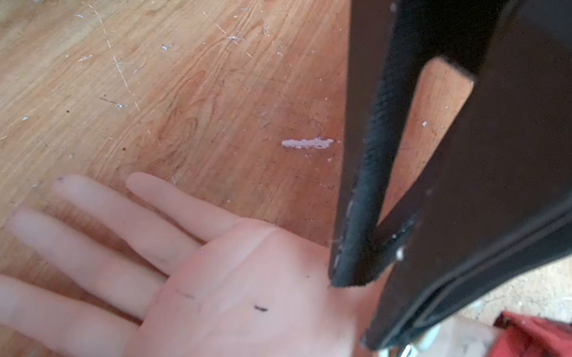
The camera depth at point 38,297 is 16.8 cm.
The distance from the camera to point 81,58 minus the distance to point 302,292 comes out to 15.9 cm.
The range from the camera to point 147,206 is 19.1 cm.
Along the camera's viewing axis, point 82,148 is 23.4 cm out.
The distance from the camera to point 224,121 comes out to 22.7 cm.
The estimated depth of point 188,225 from the camera is 17.5 cm.
